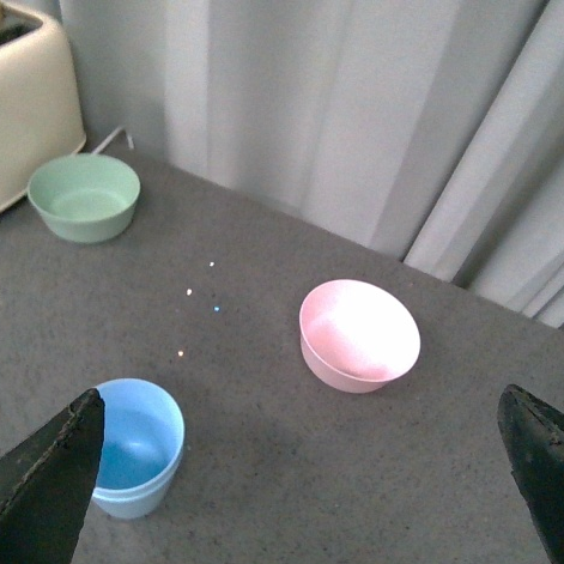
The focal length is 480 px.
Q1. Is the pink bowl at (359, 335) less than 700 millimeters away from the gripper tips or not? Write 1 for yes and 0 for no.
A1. 1

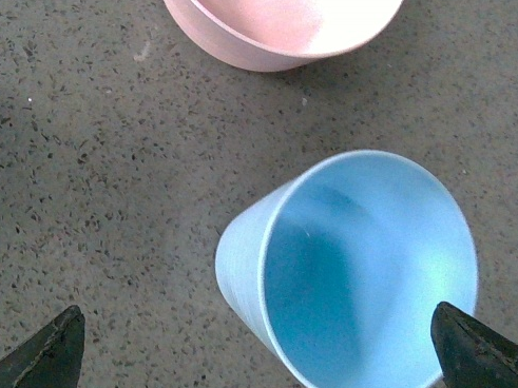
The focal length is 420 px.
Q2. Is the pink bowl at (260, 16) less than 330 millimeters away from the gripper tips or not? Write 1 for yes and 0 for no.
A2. 1

